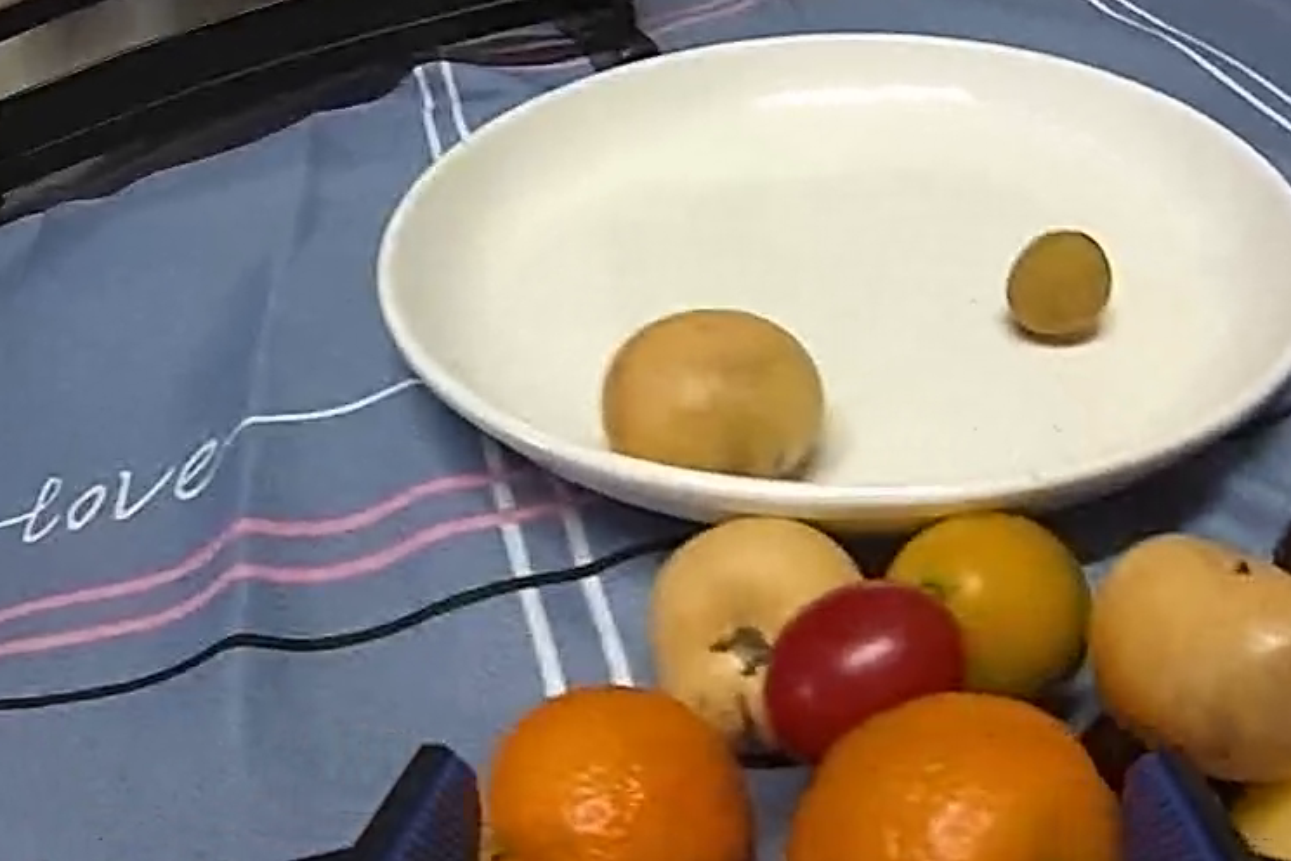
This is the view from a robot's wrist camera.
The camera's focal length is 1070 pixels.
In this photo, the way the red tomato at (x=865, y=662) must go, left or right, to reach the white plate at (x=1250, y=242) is right.
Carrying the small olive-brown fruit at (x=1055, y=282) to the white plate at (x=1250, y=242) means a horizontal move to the right in the frame.
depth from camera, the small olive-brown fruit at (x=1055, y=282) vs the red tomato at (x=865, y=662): farther
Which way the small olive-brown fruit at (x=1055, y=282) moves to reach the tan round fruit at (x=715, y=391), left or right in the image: left.
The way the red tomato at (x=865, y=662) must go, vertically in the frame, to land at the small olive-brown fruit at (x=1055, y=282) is up.
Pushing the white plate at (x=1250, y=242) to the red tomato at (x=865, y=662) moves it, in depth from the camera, closer
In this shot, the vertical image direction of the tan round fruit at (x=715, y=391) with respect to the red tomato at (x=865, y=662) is up.
